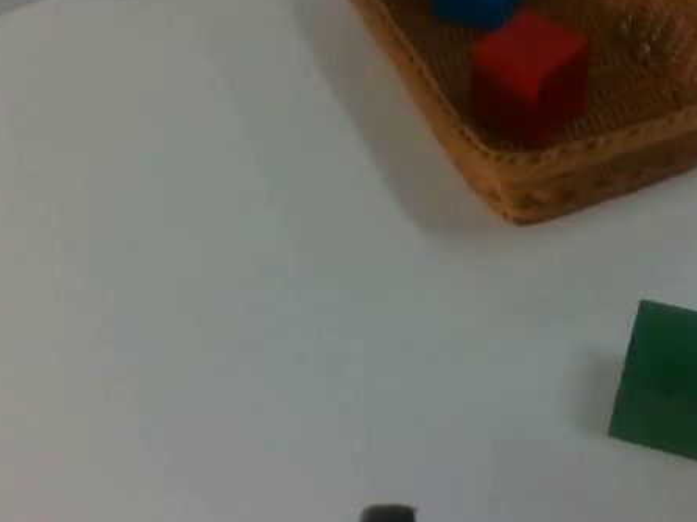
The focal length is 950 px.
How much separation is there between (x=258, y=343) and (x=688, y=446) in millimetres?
219

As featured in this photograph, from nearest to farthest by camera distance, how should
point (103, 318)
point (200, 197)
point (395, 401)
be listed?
point (395, 401) < point (103, 318) < point (200, 197)

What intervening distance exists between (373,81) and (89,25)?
0.710 ft

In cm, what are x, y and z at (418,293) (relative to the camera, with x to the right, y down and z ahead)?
(3.8, 1.8, 51.6)

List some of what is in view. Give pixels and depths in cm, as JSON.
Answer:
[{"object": "basket", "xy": [677, 144], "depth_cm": 50.9}]

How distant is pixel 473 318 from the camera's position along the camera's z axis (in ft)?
1.65

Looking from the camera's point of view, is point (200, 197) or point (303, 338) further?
point (200, 197)

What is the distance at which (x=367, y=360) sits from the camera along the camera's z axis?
0.49m

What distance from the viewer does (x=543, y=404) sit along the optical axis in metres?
0.46

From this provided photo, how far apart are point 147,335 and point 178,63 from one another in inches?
9.34

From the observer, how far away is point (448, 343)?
1.614 ft

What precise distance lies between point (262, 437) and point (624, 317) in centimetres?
19.7

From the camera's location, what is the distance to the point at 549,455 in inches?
17.44

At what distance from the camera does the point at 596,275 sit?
516 millimetres

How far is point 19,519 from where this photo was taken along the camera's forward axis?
44.3 centimetres

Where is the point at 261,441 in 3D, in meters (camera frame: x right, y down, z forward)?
(-0.042, 0.087, 0.461)

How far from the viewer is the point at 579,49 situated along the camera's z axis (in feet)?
1.79

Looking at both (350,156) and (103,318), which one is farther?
(350,156)
